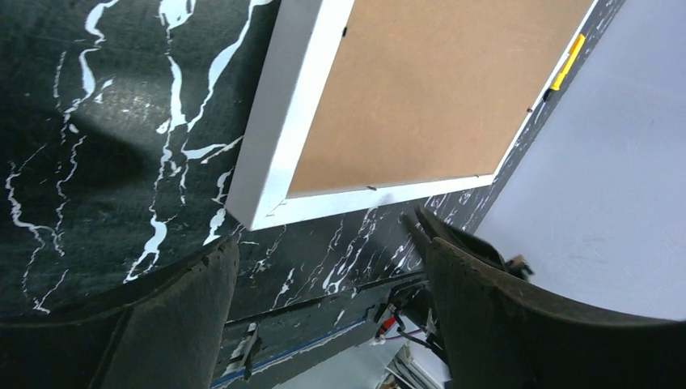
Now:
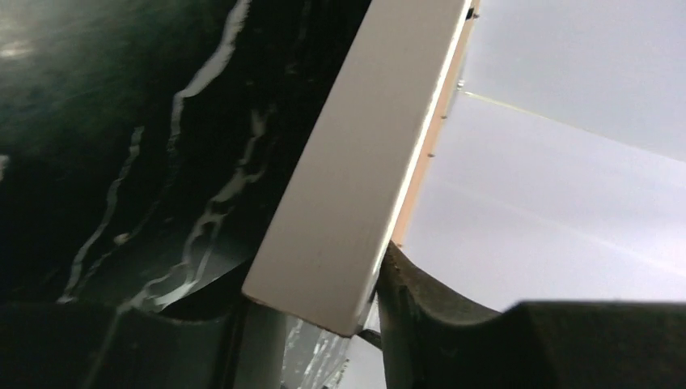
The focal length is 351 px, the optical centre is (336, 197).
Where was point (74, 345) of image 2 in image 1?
on the gripper
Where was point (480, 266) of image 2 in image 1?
[648, 181]
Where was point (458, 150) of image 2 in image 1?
[646, 32]
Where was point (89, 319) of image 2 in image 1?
on the gripper
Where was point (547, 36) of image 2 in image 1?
out of view
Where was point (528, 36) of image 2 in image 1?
out of view
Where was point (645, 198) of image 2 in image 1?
out of view
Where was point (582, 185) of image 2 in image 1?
out of view
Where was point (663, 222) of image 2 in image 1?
out of view
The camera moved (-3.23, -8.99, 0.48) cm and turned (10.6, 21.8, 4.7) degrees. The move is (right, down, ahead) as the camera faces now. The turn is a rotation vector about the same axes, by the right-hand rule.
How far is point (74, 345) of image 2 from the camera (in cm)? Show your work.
In image 1: it moves with the camera, so can't triangulate
Depth by eye: about 3.1 cm
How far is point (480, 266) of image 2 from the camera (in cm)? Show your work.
In image 1: (648, 181)
Lens distortion: small
Corrected for the turn = (648, 181) rotated by (-10.6, -21.8, -4.7) degrees = (464, 228)
Shift in y = 228 - 266 = -38 px
Pixels from centre = 228 - 197 = 31 px
Depth = (focal length * move down - pixels from centre * move ahead) / shift = (351 * (-8.99) - 31 * 0.48) / (-38) = (-3155.49 - 14.88) / (-38) = -3170.37 / (-38) = 83.4 cm
